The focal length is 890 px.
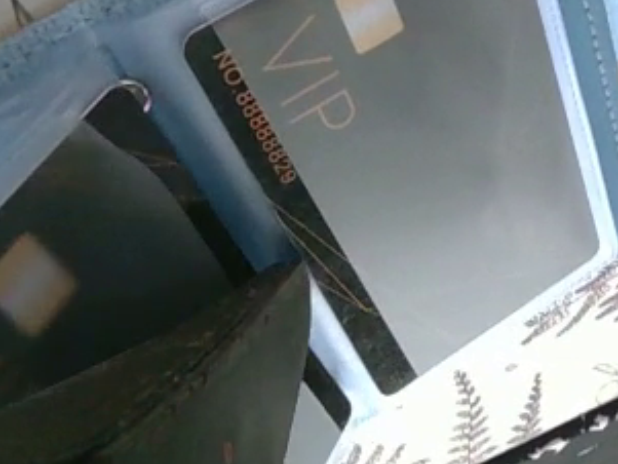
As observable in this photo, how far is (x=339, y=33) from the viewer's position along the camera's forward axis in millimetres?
133

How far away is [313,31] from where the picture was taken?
0.429ft

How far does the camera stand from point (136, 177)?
131mm

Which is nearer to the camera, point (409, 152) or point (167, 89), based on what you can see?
point (167, 89)

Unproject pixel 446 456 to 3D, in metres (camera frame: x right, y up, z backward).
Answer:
(0.033, -0.053, -0.212)

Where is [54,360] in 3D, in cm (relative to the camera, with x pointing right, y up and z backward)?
(-3.5, -1.8, -13.7)

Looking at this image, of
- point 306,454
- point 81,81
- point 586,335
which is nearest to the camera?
point 81,81

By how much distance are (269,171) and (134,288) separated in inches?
1.02

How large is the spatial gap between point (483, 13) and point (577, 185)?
4.6 centimetres

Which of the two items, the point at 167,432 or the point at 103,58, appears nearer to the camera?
the point at 167,432

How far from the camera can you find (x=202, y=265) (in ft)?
0.466

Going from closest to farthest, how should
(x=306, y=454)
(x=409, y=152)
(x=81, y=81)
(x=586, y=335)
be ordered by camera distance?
1. (x=81, y=81)
2. (x=409, y=152)
3. (x=306, y=454)
4. (x=586, y=335)

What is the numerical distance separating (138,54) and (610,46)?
0.281 feet

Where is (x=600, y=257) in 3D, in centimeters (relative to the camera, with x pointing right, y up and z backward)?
(6.2, -0.6, -18.1)

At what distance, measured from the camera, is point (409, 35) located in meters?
0.138

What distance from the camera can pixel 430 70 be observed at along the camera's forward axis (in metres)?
0.142

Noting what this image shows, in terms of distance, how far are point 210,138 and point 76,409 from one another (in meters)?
0.053

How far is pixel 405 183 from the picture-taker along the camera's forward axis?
0.151 metres

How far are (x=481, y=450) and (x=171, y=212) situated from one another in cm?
11.7

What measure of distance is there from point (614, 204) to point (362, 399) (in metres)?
0.065

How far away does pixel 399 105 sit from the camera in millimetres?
143

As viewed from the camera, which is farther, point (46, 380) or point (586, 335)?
point (586, 335)

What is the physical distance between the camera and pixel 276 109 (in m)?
0.134
